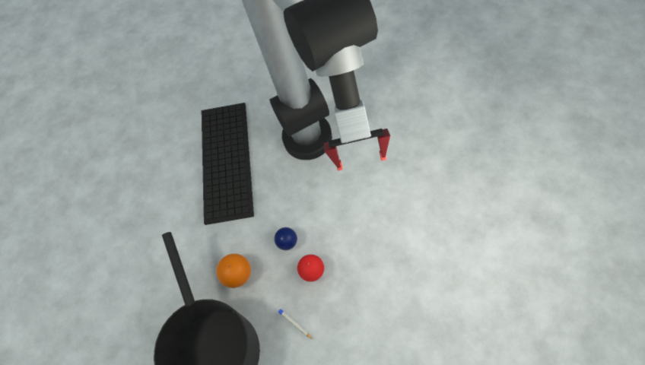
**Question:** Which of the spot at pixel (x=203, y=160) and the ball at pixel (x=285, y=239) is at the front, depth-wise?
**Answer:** The ball at pixel (x=285, y=239).

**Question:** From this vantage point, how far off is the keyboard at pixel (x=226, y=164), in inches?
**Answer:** Approximately 48.8 inches.

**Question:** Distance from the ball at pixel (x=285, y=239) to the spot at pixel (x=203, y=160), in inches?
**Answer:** I'd say 13.9 inches.

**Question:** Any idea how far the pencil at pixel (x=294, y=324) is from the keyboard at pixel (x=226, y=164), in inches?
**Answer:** I get 18.4 inches.

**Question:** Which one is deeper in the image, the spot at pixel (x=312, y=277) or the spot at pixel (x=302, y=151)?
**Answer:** I'd go with the spot at pixel (x=302, y=151).

